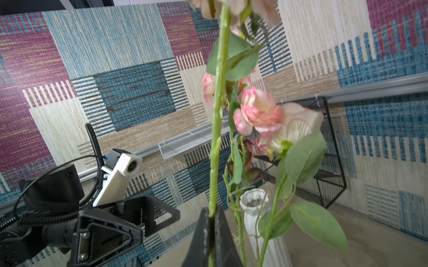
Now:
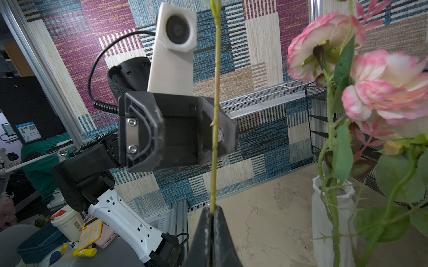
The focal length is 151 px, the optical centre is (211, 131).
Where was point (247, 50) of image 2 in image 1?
[185, 93]
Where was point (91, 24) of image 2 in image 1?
[14, 78]
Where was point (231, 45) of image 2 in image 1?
[170, 90]
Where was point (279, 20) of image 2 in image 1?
[206, 70]
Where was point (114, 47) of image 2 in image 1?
[41, 98]
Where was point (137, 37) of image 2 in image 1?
[70, 88]
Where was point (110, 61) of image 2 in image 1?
[36, 112]
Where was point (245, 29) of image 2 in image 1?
[180, 77]
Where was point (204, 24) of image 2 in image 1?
[142, 75]
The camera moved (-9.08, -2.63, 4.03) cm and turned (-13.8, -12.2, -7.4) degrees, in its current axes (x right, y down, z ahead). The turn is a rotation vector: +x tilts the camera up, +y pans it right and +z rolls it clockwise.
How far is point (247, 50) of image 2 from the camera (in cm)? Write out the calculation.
Match in image 1: (185, 93)
Lens distortion: small, but non-square pixels can throw off triangulation
Depth by eye ≈ 61.1 cm
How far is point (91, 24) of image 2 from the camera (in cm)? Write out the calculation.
Match in image 1: (14, 78)
Lens distortion: small, but non-square pixels can throw off triangulation
Depth by eye ≈ 50.4 cm
